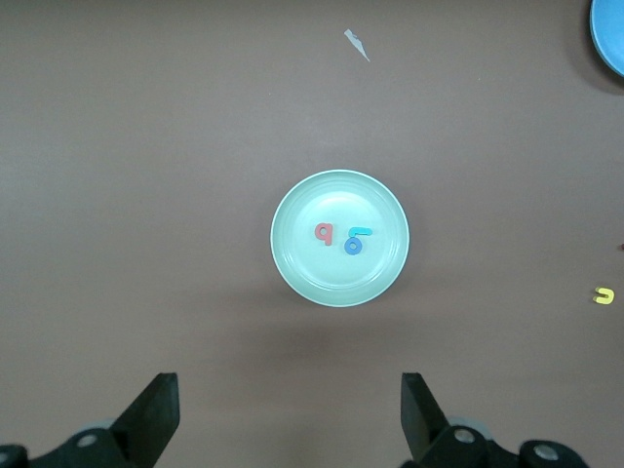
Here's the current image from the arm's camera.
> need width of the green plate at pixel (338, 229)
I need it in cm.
19.6
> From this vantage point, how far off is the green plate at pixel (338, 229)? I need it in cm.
55.8
